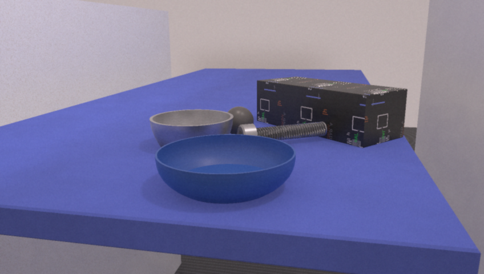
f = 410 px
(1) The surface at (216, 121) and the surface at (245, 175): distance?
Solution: 257 mm.
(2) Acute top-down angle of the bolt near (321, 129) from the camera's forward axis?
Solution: 71°.
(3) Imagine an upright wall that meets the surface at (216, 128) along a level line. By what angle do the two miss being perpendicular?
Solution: 83°.
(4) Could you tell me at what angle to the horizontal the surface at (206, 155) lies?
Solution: 55°.
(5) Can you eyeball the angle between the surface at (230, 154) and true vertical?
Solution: 35°.
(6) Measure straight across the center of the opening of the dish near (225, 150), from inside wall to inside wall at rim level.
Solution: 131 mm.
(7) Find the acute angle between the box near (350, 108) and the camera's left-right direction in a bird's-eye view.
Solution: 53°.
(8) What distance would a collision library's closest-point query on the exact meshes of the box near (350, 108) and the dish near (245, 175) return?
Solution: 145 mm.
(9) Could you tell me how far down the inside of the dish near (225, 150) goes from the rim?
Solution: 30 mm.
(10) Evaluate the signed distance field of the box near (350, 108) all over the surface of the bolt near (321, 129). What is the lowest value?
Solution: 4 mm.
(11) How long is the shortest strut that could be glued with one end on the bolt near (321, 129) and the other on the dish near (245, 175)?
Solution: 53 mm.
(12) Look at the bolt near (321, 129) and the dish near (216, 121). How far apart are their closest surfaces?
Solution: 8 mm.
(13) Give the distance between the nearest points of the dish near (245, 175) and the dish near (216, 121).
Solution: 37 mm.
